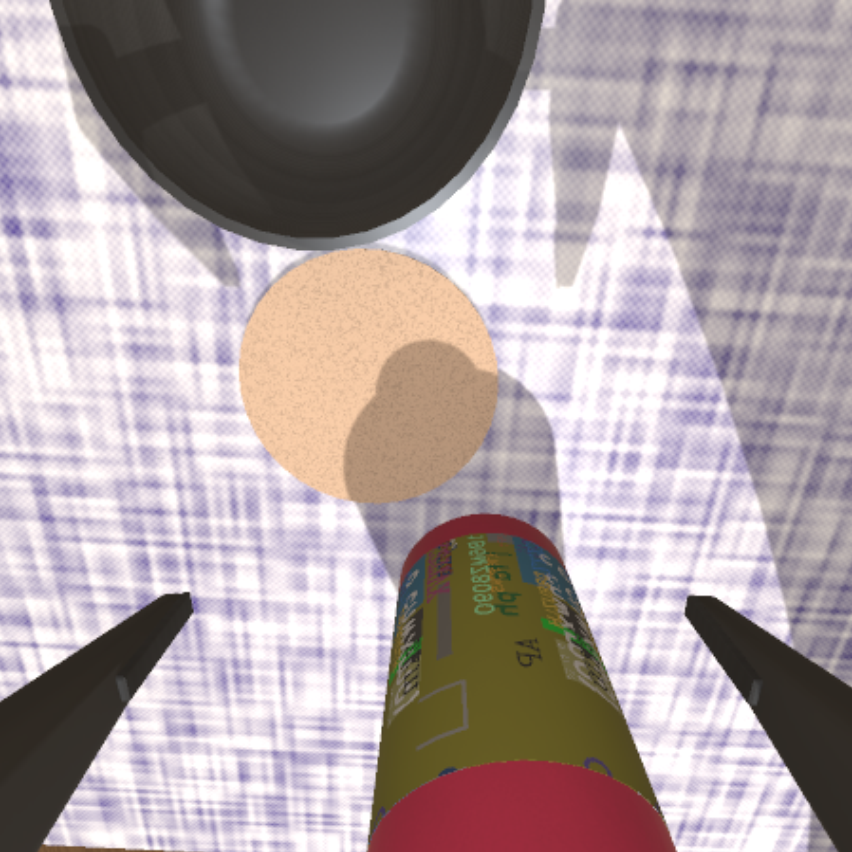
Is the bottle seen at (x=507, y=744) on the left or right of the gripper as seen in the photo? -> right
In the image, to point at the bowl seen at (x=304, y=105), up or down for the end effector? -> up
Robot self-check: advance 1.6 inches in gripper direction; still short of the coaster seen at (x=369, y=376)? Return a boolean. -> true
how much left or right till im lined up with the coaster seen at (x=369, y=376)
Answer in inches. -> 0.9 inches to the left
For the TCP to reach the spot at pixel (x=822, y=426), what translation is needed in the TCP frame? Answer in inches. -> 5.5 inches to the right, 0.2 inches up, 3.9 inches forward
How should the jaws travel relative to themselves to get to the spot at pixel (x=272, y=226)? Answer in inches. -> 1.8 inches to the left, 2.8 inches up, 2.8 inches forward
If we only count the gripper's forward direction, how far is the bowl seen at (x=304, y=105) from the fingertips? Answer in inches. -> 3.6 inches
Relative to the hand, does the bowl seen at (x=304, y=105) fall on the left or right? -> left
